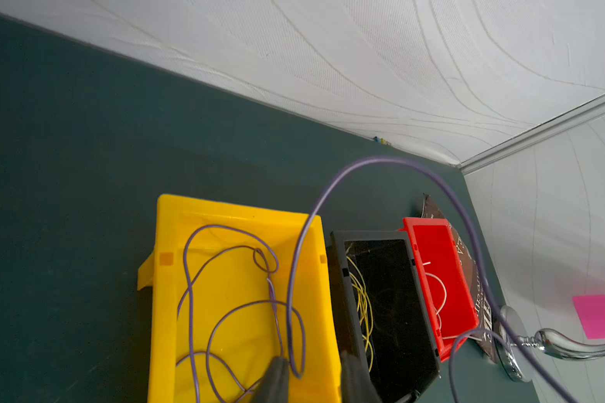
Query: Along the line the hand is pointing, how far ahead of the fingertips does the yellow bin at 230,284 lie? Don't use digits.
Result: twelve centimetres
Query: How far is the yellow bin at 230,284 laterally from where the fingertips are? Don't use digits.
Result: seven centimetres to the left
